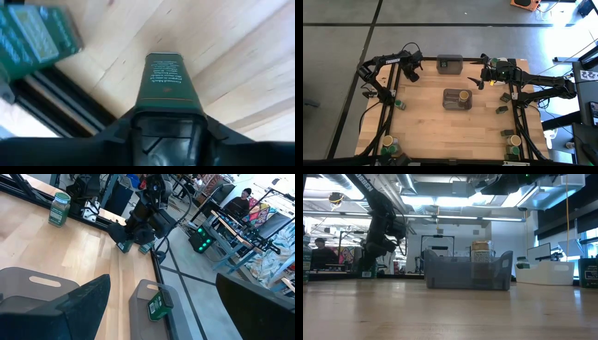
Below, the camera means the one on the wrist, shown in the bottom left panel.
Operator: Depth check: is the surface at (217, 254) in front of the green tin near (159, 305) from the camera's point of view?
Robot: No.
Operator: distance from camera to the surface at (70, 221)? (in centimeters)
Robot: It's about 57.0 cm away.
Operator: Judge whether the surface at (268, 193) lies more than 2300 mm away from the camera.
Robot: Yes.
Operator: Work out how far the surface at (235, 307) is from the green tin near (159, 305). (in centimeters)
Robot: Estimated: 35.4 cm.
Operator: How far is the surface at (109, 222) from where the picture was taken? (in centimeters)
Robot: That's 68.2 cm.
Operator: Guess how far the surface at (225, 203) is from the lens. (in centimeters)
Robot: Its depth is about 359.4 cm.
